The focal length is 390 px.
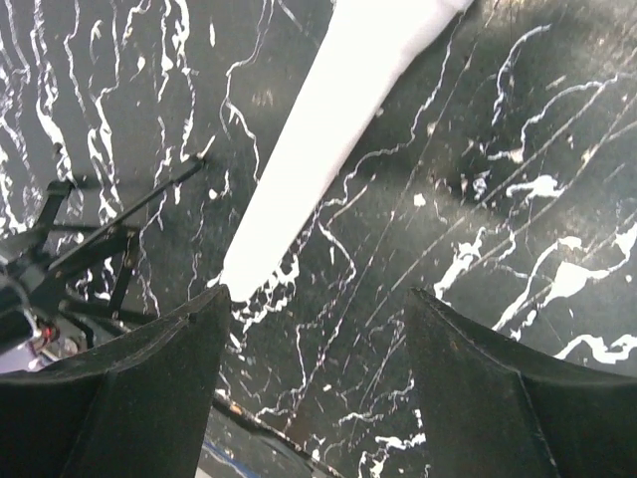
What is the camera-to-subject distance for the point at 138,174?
0.284 m

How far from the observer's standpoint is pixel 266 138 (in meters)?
0.224

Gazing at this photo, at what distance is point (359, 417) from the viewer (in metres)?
0.291

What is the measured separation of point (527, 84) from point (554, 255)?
79 millimetres

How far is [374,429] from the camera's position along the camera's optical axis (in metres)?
0.290

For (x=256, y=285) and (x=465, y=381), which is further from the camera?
(x=256, y=285)

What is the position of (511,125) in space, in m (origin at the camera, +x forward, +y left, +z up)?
(0.168, -0.083, 0.051)

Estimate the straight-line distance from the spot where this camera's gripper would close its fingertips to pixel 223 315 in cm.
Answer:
3.5

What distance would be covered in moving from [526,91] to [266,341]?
234 mm

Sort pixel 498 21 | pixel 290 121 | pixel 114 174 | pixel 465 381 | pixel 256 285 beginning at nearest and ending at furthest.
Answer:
pixel 465 381, pixel 498 21, pixel 290 121, pixel 256 285, pixel 114 174

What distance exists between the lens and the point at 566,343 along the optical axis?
19.8 centimetres

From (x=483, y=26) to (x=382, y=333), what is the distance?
0.568 feet

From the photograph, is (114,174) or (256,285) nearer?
(256,285)

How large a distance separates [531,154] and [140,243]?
0.284 metres

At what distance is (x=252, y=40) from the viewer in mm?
203

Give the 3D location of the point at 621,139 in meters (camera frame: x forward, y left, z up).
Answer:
(0.154, -0.121, 0.041)

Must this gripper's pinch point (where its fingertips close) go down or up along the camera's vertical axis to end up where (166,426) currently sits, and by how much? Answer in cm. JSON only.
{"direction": "down", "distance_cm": 2.3}

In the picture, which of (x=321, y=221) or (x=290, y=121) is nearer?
(x=290, y=121)

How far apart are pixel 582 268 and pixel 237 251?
181 mm

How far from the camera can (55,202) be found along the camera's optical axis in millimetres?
307

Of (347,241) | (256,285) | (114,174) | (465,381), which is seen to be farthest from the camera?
(114,174)

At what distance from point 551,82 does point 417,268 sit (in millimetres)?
107

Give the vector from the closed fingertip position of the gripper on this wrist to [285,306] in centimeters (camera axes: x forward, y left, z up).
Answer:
(12.6, 2.2, -2.5)

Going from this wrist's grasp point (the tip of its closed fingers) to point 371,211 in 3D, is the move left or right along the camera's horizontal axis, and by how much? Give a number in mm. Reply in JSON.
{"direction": "right", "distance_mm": 30}

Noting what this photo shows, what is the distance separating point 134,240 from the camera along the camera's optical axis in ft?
0.940

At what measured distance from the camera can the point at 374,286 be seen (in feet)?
0.770

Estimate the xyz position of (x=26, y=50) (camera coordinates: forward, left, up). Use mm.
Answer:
(280, 212, 139)
